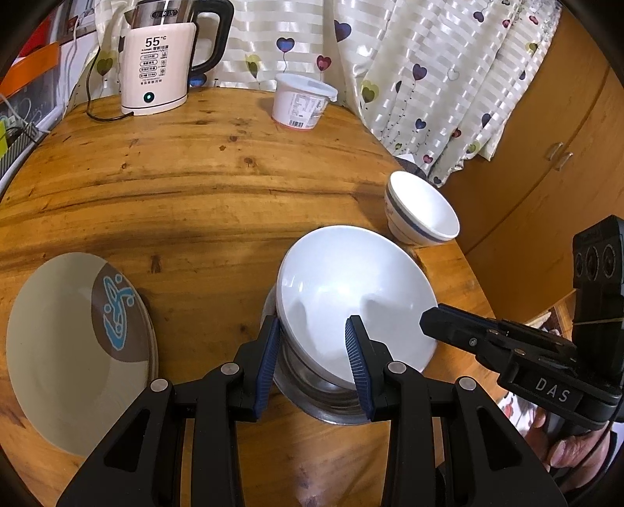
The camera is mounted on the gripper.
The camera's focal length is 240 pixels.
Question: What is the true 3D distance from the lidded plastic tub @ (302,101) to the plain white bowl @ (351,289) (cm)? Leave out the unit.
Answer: 33.9

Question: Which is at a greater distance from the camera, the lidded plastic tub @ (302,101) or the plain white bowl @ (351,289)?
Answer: lidded plastic tub

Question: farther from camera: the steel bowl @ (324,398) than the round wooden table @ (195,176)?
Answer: Nope.

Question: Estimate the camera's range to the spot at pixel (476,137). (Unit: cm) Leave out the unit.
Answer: 67.7

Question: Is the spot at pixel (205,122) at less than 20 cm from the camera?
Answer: Nope.

